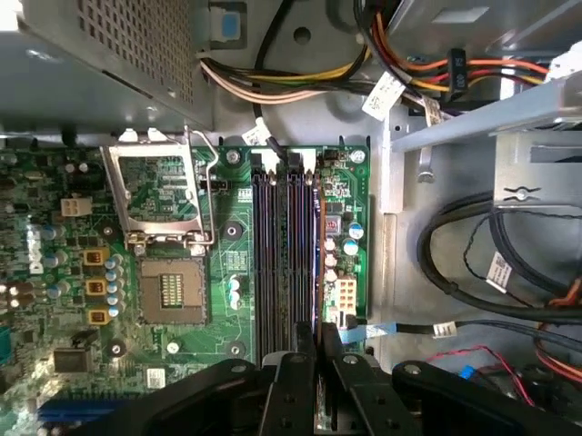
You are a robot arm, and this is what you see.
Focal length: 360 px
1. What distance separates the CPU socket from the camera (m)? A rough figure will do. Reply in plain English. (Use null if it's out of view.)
The z-distance from the camera to the CPU socket is 0.22 metres.
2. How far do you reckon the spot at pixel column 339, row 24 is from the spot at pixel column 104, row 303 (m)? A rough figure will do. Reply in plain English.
The spot at pixel column 339, row 24 and the spot at pixel column 104, row 303 sit about 0.22 metres from each other.
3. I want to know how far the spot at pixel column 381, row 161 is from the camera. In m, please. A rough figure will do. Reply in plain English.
The distance from the camera to the spot at pixel column 381, row 161 is 0.22 metres.
